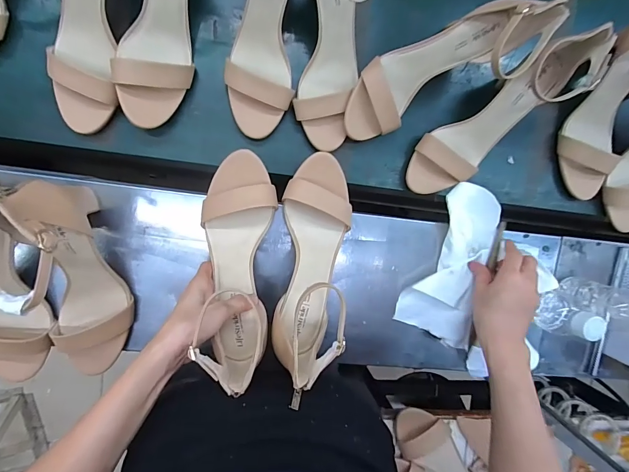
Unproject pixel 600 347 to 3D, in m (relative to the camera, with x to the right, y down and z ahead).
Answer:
(0.475, 0.185, 0.593)

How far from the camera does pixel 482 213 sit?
506mm

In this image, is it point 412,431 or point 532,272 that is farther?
point 412,431

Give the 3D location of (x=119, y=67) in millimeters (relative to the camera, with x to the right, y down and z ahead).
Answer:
(-245, -212, 428)

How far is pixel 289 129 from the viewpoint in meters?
0.52

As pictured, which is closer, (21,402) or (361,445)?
(361,445)

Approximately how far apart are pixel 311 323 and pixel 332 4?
1.374 feet

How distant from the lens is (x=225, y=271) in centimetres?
44.2

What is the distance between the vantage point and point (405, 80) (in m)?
0.51

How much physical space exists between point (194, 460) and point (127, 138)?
406mm

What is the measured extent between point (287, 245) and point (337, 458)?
0.893 ft

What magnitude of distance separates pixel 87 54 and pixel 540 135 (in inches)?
27.62

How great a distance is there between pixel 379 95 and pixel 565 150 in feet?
1.11

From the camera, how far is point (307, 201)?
0.47m

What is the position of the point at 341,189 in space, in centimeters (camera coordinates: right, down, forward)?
(3.6, -6.4, 47.6)

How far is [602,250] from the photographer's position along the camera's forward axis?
0.58 meters

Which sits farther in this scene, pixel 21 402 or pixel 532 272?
pixel 21 402

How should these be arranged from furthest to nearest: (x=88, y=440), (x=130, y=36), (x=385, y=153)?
(x=385, y=153) → (x=130, y=36) → (x=88, y=440)

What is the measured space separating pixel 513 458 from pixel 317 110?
18.47 inches

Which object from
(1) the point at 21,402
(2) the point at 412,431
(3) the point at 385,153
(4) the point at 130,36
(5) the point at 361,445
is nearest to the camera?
(5) the point at 361,445

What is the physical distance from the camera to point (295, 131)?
524mm

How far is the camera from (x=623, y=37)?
51.6 centimetres

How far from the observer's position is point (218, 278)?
438mm
